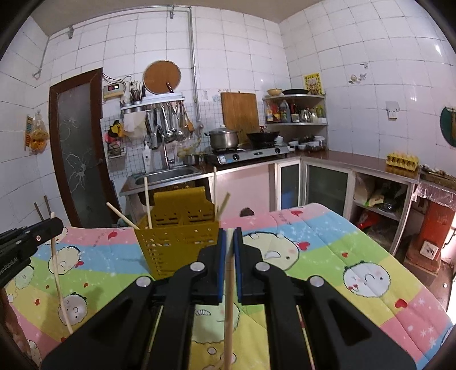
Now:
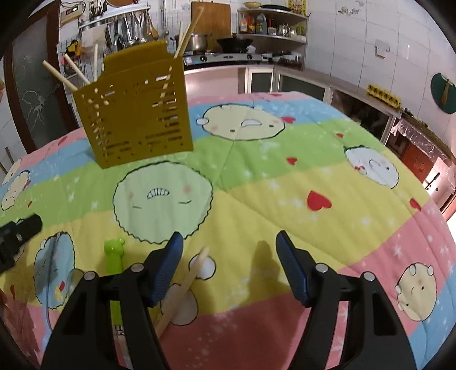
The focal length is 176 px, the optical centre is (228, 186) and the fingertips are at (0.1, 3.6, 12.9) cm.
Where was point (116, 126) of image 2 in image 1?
[169, 259]
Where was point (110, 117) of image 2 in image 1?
[165, 253]
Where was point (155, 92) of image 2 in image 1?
[198, 244]
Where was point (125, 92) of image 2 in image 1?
[176, 241]
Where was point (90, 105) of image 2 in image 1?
[148, 243]
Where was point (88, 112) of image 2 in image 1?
[147, 246]
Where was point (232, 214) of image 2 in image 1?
[250, 330]
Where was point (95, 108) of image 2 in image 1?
[153, 246]
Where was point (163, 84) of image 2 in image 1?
[204, 239]
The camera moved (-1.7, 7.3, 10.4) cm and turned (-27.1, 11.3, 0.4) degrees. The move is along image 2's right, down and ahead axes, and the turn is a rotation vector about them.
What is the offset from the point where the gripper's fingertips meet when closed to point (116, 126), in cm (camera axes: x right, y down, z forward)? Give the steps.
In image 1: (169, 259)
Lens distortion: too large to triangulate
Depth by eye ≈ 18.3 cm
Right of the camera ≈ -14.4 cm
Down from the camera ≈ -7.8 cm
Offset = (right, down, depth) − fingertips = (-14.4, -7.8, 18.3) − (0.1, 3.6, 12.9) = (-14.5, -11.4, 5.4) cm
Would closing now pinch that exact spot? no
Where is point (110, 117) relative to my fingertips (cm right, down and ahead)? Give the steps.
In image 1: (165, 253)
Lens distortion: too large to triangulate
Depth by eye ≈ 17.2 cm
Right of the camera ≈ -14.9 cm
Down from the camera ≈ -8.8 cm
Offset = (right, down, depth) − fingertips = (-14.9, -8.8, 17.2) − (0.1, 3.6, 12.9) = (-15.0, -12.4, 4.3) cm
Would closing now pinch that exact spot? no
